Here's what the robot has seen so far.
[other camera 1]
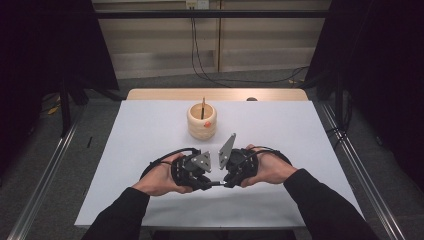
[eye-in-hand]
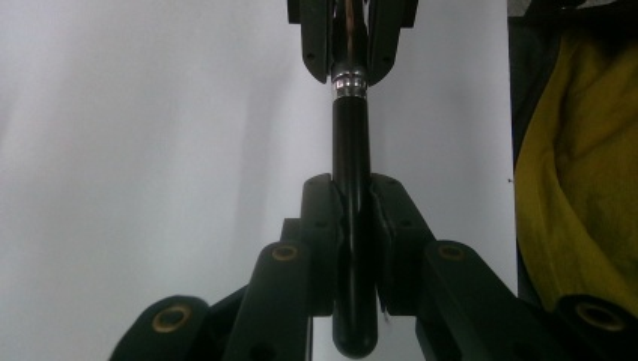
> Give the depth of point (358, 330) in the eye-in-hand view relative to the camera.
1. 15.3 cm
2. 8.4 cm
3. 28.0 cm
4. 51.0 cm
2
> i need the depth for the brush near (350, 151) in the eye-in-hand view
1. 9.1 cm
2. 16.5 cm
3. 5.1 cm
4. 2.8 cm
1
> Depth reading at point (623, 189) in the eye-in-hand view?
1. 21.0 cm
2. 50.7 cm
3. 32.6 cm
1
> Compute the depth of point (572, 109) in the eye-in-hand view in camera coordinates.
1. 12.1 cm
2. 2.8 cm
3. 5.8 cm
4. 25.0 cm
4
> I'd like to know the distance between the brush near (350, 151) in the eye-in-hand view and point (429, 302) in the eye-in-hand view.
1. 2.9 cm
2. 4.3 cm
2
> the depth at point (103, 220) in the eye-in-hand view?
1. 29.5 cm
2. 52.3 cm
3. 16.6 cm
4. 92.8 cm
3
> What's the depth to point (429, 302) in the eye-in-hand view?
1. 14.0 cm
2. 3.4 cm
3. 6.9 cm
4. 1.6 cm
3
